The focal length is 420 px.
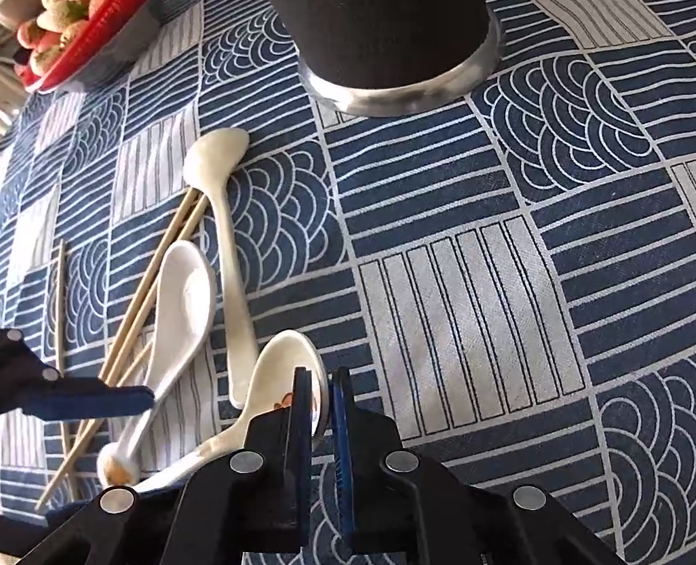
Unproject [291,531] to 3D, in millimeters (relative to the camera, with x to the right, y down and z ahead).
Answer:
(-9, 44, 64)

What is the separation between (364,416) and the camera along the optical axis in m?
0.098

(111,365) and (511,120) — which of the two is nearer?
(511,120)

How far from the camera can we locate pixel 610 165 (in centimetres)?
14.7

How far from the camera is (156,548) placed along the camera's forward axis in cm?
6.3

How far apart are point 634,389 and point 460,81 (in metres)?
0.153

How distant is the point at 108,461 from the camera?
170 mm

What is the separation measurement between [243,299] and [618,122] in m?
0.190

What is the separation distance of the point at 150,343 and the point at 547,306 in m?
0.178

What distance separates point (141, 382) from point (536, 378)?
0.586 feet

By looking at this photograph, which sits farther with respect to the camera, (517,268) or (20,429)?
(20,429)

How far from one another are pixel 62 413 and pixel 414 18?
8.68 inches

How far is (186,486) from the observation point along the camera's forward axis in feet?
0.222

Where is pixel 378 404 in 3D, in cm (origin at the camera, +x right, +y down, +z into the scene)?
(1.2, 4.5, 15.0)

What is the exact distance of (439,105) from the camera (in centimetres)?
18.4

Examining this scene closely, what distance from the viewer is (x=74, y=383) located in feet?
0.473

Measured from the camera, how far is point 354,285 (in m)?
0.168

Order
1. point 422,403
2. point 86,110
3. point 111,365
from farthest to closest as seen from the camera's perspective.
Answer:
point 86,110, point 111,365, point 422,403

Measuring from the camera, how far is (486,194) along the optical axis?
6.38 inches

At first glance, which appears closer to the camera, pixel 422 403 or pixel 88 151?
pixel 422 403

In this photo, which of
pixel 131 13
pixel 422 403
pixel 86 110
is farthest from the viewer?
pixel 86 110

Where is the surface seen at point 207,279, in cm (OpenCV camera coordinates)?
(-5.7, -0.1, 16.2)

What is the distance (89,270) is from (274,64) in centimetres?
17.6
